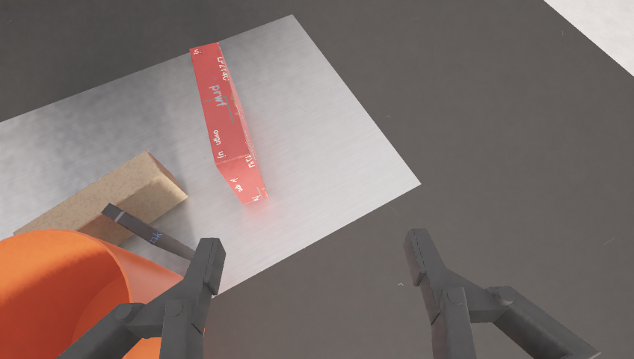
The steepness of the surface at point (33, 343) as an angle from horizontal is 87 degrees.
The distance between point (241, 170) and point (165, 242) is 6.4 centimetres.
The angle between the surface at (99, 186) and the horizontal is 0 degrees.
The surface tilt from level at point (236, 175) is 90 degrees.
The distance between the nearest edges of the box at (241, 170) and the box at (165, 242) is 4.9 centimetres.
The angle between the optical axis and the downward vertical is 25 degrees.
